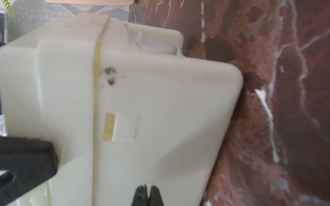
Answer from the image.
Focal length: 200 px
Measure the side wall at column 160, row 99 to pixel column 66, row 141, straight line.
4.3 cm
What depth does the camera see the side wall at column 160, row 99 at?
8.5 cm
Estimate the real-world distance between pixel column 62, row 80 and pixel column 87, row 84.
0.9 cm
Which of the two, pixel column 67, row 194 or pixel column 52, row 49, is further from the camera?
pixel column 67, row 194
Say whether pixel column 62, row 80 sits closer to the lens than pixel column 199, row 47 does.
yes
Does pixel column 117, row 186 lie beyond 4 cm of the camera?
yes
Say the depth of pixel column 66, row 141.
8.4 cm
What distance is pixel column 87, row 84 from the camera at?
7.4 cm
